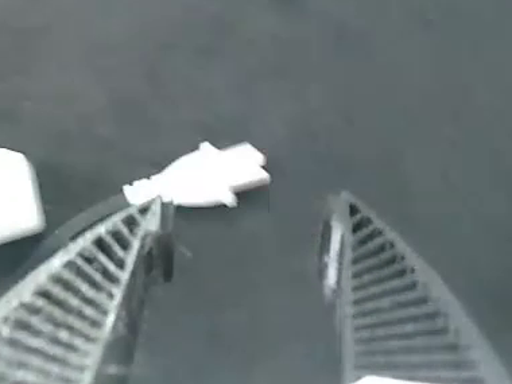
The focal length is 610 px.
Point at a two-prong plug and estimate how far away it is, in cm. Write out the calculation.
Position in the image: (197, 174)
Edges: (196, 150), (196, 206)
Apparent span = 206 - 150 = 56 px
Physical span ≈ 2.3 cm
Distance = focal length · physical span / apparent span = 610 · 2.3 / 56 = 25.1 cm
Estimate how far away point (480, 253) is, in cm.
24.1
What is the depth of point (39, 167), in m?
0.241
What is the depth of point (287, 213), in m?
0.242
